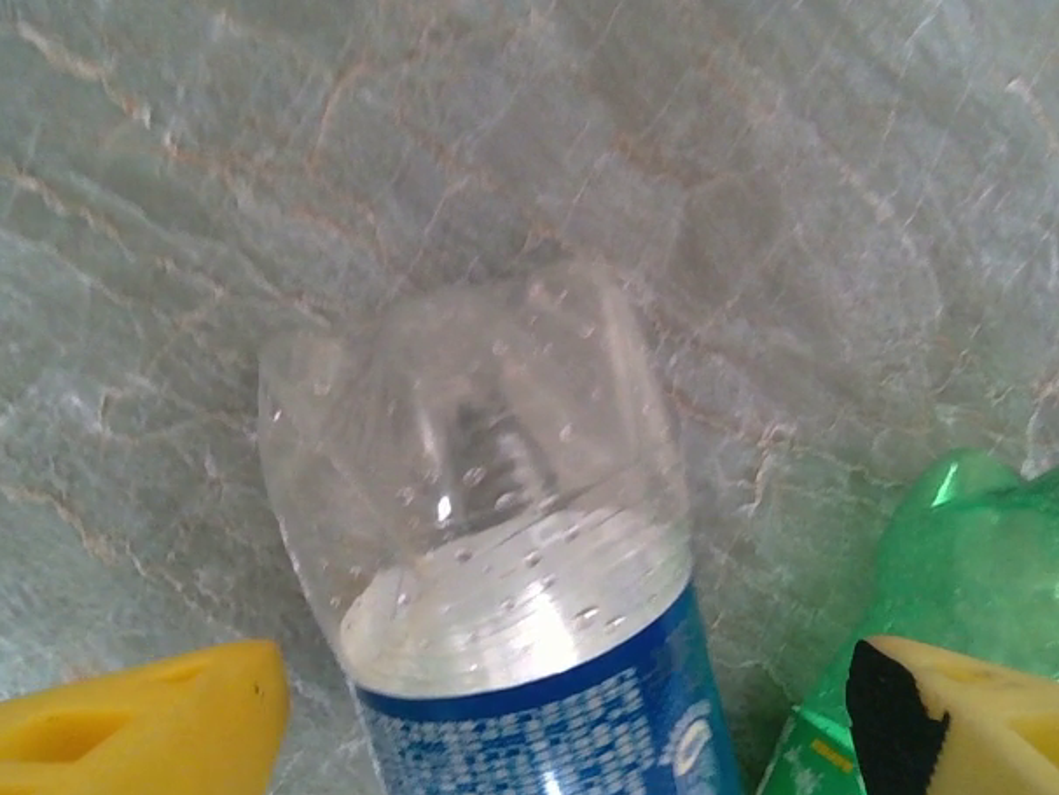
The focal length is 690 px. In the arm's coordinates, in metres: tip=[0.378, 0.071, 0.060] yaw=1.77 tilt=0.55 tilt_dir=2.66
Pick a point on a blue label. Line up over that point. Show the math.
Blue label: pixel (603, 750)
Spot straight below the gripper: (559, 675)
Offset right in the picture ≈ 0.002 m
Offset up in the picture ≈ -0.006 m
Picture right, in the arm's axes = (cos(yaw), sin(yaw)) = (cos(1.77), sin(1.77)) = (-0.198, 0.980)
Picture up, in the arm's axes = (-sin(yaw), cos(yaw)) = (-0.980, -0.198)
Move = offset right × picture right + offset up × picture up = 0.002 × (-0.198, 0.980) + (-0.006) × (-0.980, -0.198) = (0.005, 0.003) m
Target = tip + move = (0.378, 0.071) + (0.005, 0.003) = (0.383, 0.074) m
Distance to move = √(0.005² + 0.003²) = 0.006 m
Already lined up (within 0.02 m)? 0.006 < 0.02, so yes
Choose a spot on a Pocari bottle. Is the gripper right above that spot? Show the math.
Pocari bottle: pixel (507, 698)
Spot straight below the gripper: (559, 675)
Offset right in the picture ≈ -0.010 m
Offset up in the picture ≈ 0.002 m
Picture right, in the arm's axes = (cos(yaw), sin(yaw)) = (cos(1.77), sin(1.77)) = (-0.198, 0.980)
Picture up, in the arm's axes = (-sin(yaw), cos(yaw)) = (-0.980, -0.198)
Move = offset right × picture right + offset up × picture up = -0.010 × (-0.198, 0.980) + 0.002 × (-0.980, -0.198) = (0.000, -0.010) m
Target = tip + move = (0.378, 0.071) + (0.000, -0.010) = (0.378, 0.061) m
Distance to move = √(0.000² + (-0.010)²) = 0.010 m
Lined up (within 0.02 m)? 0.010 < 0.02, so yes
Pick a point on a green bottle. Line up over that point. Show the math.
Green bottle: pixel (996, 559)
Spot straight below the gripper: (559, 675)
Offset right in the picture ≈ 0.088 m
Offset up in the picture ≈ 0.007 m
Picture right, in the arm's axes = (cos(yaw), sin(yaw)) = (cos(1.77), sin(1.77)) = (-0.198, 0.980)
Picture up, in the arm's axes = (-sin(yaw), cos(yaw)) = (-0.980, -0.198)
Move = offset right × picture right + offset up × picture up = 0.088 × (-0.198, 0.980) + 0.007 × (-0.980, -0.198) = (-0.024, 0.085) m
Target = tip + move = (0.378, 0.071) + (-0.024, 0.085) = (0.354, 0.156) m
Distance to move = √((-0.024)² + 0.085²) = 0.088 m
Already lined up (within 0.02 m)? 0.088 ≥ 0.02, so no
